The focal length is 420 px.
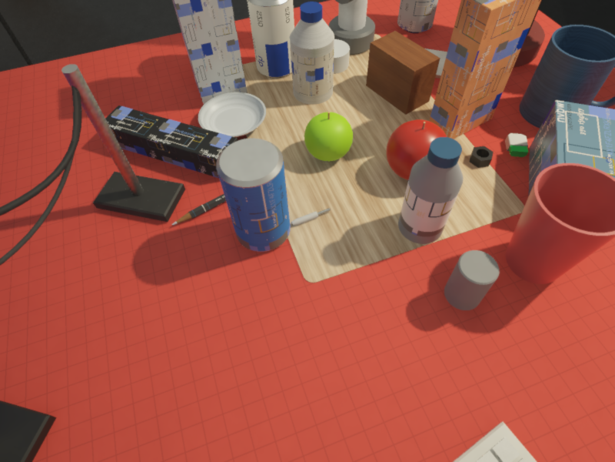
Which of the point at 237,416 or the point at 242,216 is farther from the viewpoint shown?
the point at 242,216

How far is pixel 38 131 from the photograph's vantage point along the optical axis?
2.057 feet

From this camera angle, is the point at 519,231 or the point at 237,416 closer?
the point at 237,416

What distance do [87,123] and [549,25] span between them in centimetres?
80.4

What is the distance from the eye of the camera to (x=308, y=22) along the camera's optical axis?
0.555 metres

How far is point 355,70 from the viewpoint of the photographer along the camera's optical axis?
0.689 meters

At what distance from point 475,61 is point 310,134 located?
0.210 m

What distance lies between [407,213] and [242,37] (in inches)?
19.52

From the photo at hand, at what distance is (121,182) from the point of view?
0.542 metres

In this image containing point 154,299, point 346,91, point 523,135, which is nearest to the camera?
point 154,299

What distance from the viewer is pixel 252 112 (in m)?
0.628

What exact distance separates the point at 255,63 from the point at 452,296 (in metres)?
0.505

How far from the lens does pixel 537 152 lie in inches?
21.02

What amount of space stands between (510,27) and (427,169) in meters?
0.213

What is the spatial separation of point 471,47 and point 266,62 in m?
0.315

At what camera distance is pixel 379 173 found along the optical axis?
55.7 centimetres

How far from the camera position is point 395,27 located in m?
0.762

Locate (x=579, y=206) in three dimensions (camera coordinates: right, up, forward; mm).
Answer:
(280, 25, 431)

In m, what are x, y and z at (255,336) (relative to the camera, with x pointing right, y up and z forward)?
(-0.054, -0.109, 0.433)

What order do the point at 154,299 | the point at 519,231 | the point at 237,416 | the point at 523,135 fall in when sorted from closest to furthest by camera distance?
the point at 237,416 → the point at 519,231 → the point at 154,299 → the point at 523,135

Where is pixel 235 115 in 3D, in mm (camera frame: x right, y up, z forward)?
(-108, 174, 627)

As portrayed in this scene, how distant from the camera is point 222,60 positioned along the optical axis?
59.5 centimetres
